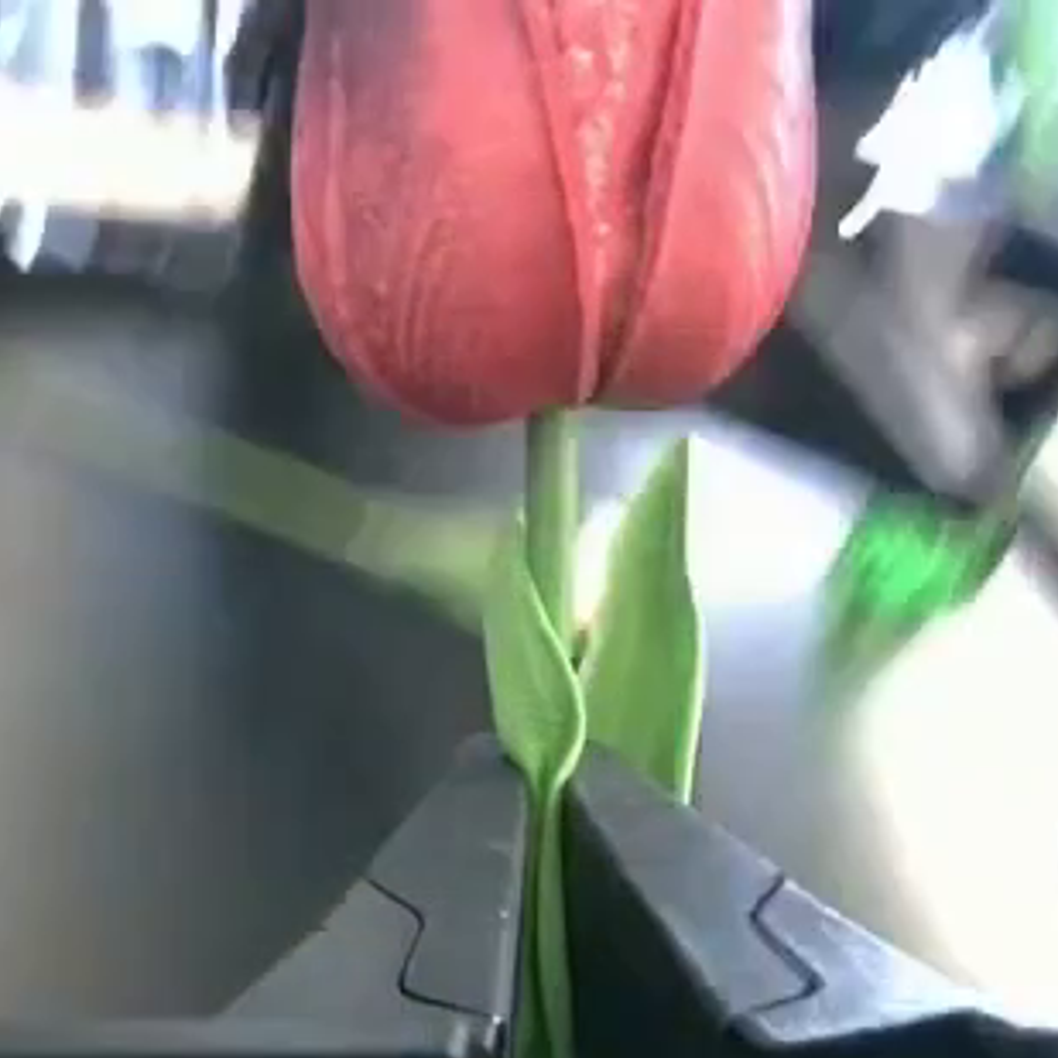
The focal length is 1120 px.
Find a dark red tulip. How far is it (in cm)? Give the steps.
Pixel: (552, 190)
Edges: (292, 213), (809, 213)
Size in pixels = 809 − 292 = 517 px
Real size ≈ 4.8 cm
Depth = focal length × real size / size in pixels = 1120 × 4.8 / 517 = 10.4 cm
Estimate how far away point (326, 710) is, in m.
0.388
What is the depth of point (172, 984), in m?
0.303
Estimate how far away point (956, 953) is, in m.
0.381
